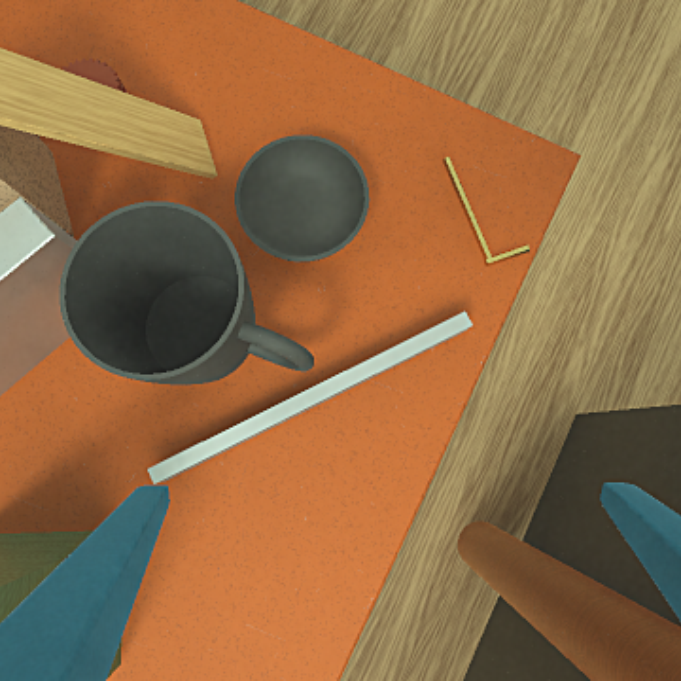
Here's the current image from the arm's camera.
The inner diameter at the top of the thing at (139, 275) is 8.3 cm.
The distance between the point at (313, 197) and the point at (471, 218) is 10.8 cm.
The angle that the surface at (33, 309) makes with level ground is 90 degrees.
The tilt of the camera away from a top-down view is 10 degrees.
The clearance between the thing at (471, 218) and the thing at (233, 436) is 4.1 cm.
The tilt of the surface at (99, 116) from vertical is 37 degrees.
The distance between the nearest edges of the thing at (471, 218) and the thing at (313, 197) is 6.3 cm.
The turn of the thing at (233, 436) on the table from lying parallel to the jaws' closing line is 26 degrees.
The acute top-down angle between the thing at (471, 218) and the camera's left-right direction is 70 degrees.
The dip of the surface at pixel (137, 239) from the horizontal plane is 87 degrees.
